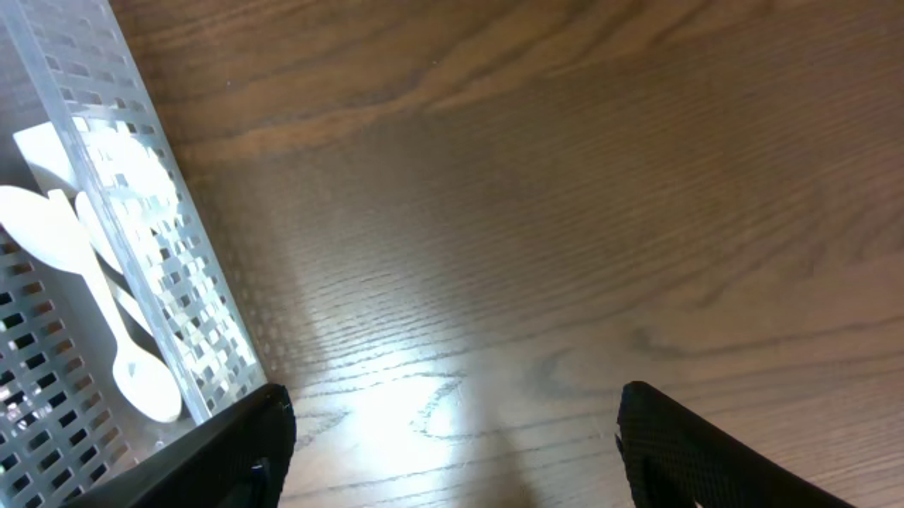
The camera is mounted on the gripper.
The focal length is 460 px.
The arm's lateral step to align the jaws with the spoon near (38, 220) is 24.4cm left.
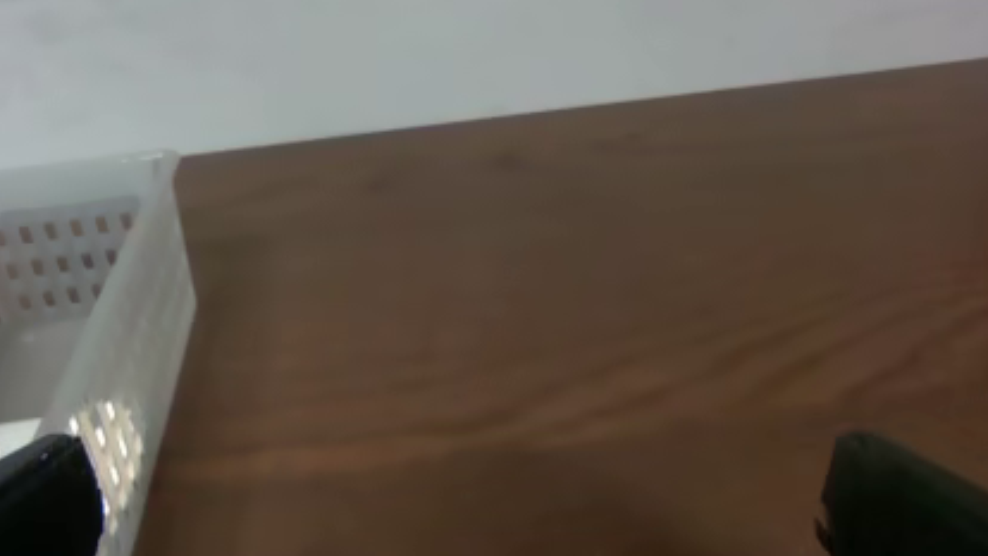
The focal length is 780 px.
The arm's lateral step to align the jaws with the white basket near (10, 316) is 24.2cm left.
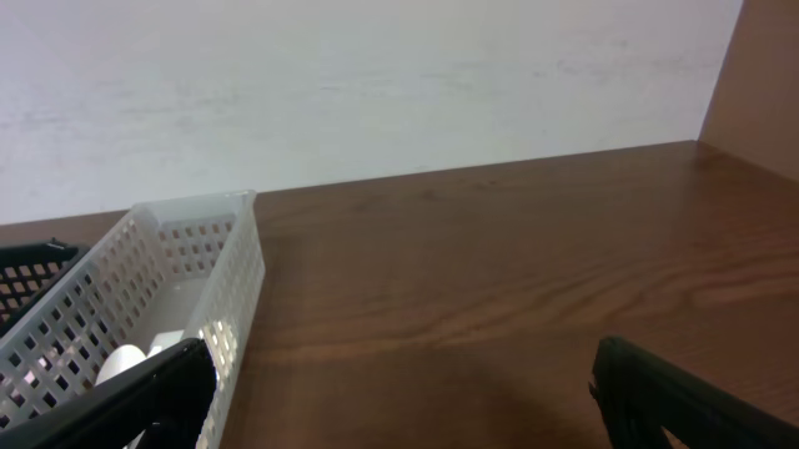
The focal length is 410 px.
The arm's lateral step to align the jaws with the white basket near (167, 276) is 24.1cm left.
